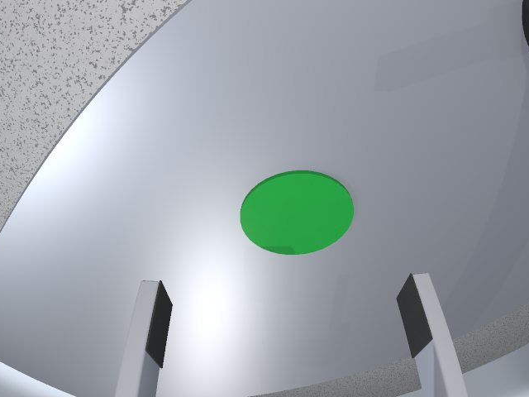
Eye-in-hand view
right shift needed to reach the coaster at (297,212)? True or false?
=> true
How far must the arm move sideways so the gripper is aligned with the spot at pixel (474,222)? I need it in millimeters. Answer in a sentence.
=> To be in line with the spot at pixel (474,222), the fingertips should slide 210mm to the right.
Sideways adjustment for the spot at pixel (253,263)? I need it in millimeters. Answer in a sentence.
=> For the fingers to line up with the spot at pixel (253,263), the hand should shift 19mm to the left.
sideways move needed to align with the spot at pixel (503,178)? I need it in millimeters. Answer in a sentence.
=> The lateral shift required before the jaws line up with the spot at pixel (503,178) is 218mm to the right.
